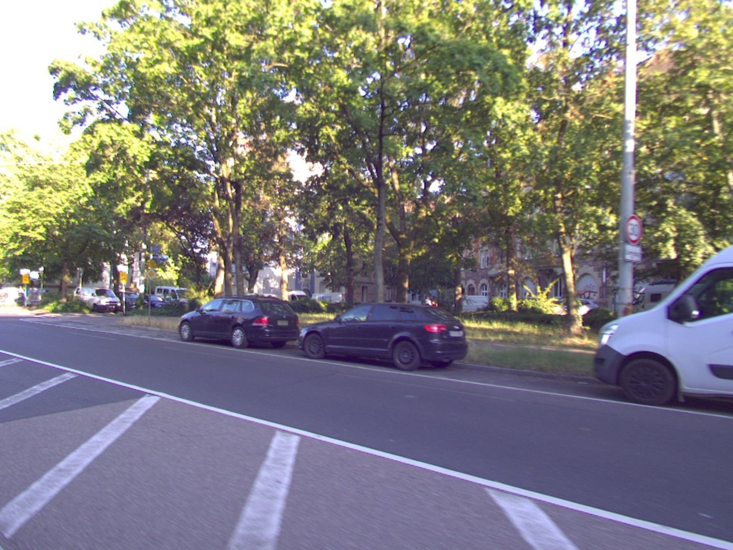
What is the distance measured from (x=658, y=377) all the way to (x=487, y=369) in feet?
13.6

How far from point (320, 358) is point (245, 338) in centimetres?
280

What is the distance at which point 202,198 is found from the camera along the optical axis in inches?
927

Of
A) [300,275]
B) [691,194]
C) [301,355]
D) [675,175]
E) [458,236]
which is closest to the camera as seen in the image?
[301,355]

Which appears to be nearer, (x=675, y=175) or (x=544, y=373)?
(x=544, y=373)

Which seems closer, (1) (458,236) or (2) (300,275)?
(1) (458,236)

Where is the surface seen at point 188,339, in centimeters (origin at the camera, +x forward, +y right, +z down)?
(1571, -554, 196)

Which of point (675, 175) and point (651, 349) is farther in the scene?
point (675, 175)

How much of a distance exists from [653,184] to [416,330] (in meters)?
11.7

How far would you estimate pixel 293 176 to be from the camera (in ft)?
89.6

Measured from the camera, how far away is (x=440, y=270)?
1663 inches

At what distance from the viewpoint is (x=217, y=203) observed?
84.2 ft

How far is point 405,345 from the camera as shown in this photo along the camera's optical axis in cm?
1117

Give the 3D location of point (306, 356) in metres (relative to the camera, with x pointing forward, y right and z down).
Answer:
(12.56, -1.47, 1.93)

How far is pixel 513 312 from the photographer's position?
29405 mm

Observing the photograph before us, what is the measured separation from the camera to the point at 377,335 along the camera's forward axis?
11.5 m

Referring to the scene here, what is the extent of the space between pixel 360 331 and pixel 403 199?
9424 millimetres

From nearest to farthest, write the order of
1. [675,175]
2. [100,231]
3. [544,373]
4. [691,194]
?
[544,373] < [675,175] < [691,194] < [100,231]

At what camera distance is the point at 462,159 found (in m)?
12.9

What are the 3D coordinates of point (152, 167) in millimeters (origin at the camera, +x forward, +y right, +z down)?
(19208, -8212, -3994)

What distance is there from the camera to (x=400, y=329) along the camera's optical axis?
1119cm

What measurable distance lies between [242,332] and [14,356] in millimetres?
5751

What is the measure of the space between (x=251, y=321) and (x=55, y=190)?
29.4 metres
